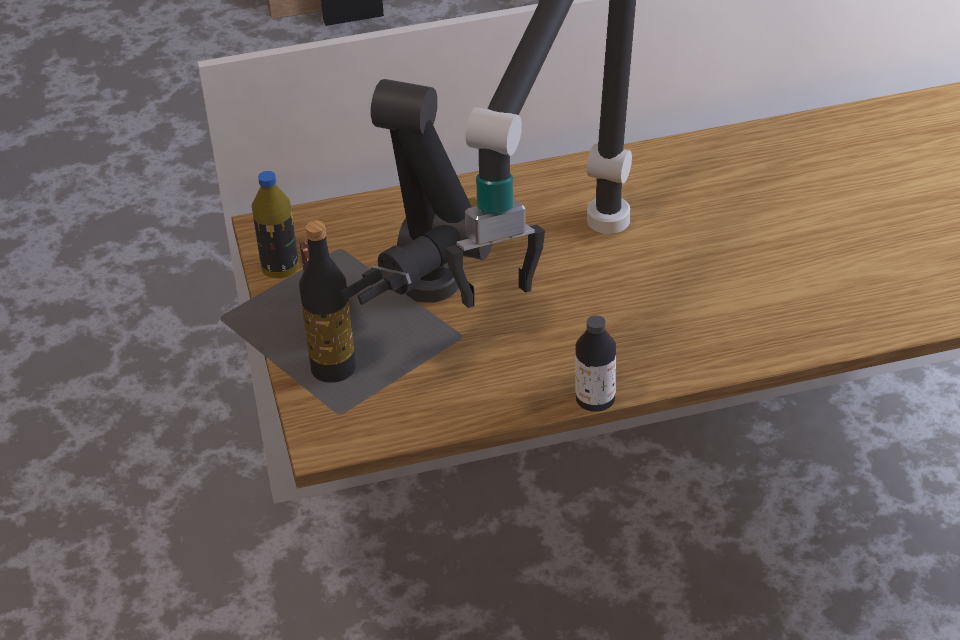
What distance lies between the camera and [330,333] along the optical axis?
9.216 feet

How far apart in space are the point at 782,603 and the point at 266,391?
1.149m

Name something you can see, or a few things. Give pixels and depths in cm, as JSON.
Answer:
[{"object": "bottle", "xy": [326, 311], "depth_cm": 277.7}]

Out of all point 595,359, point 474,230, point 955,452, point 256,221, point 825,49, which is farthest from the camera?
point 955,452

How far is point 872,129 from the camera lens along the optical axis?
3359 millimetres

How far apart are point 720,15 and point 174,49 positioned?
94.26 inches

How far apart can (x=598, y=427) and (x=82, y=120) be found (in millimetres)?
1926

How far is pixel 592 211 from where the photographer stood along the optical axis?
3.143m

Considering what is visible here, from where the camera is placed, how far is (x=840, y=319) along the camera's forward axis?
9.682 ft

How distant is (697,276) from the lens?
120.07 inches

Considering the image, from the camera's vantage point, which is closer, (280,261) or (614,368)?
(614,368)

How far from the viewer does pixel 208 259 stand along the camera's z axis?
4.464 metres

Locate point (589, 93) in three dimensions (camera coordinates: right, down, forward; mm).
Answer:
(209, -433, 3316)

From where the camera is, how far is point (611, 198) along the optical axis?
10.202ft

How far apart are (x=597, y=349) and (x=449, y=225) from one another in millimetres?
310

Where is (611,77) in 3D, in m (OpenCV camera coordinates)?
(0.226, -0.417, 2.978)

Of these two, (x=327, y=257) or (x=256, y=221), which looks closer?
(x=327, y=257)

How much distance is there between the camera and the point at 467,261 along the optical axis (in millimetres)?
3105
